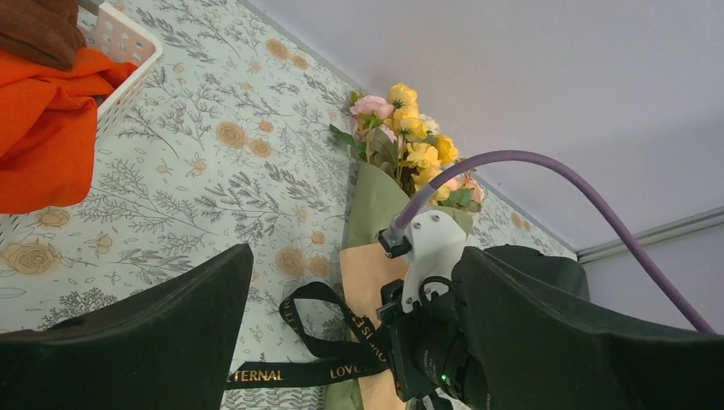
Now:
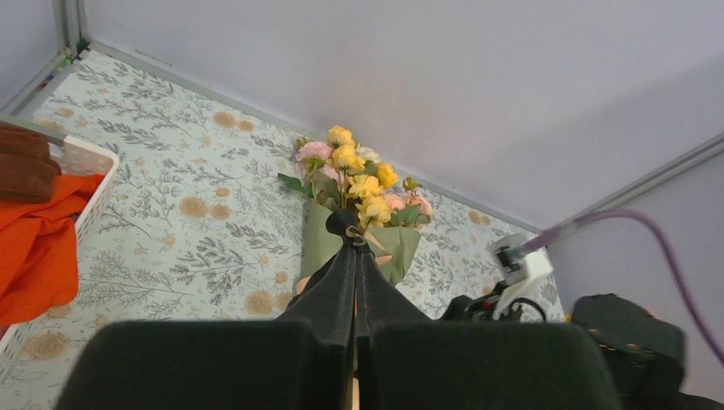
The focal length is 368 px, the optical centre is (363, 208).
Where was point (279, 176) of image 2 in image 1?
[329, 125]
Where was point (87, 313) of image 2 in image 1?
[89, 228]
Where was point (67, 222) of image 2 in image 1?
[88, 102]
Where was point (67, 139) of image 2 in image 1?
[102, 6]
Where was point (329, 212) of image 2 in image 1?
[387, 176]
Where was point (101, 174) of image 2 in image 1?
[134, 64]
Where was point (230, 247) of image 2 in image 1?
[266, 190]
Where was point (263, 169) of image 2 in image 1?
[312, 113]
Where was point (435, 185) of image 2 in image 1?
[481, 178]
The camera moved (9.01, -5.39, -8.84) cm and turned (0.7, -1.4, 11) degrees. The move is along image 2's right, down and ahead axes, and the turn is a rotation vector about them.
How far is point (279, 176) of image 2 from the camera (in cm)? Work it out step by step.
Match in image 1: (329, 125)
Lens distortion: small
With the camera's turn undone = (329, 125) rotated by (-0.7, 1.4, -11) degrees = (323, 137)
Parallax in x = 323 - 279 = 44 px
Pixels from centre = 323 - 363 = -40 px
Depth = (focal length * move right - pixels from centre * move ahead) / parallax = (368 * 9.01 - (-40) * (-8.84)) / 44 = (3315.68 - 353.6) / 44 = 2962.08 / 44 = 67.3 cm
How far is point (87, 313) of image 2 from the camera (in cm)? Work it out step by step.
Match in image 1: (89, 228)
Lens distortion: small
With the camera's turn undone = (89, 228) rotated by (-0.7, 1.4, -11) degrees = (111, 282)
Parallax in y = 282 - 313 = -31 px
Pixels from centre = 282 - 208 = 74 px
Depth = (focal length * move down - pixels from centre * move ahead) / parallax = (368 * (-5.39) - 74 * (-8.84)) / (-31) = (-1983.52 - (-654.16)) / (-31) = -1329.36 / (-31) = 42.9 cm
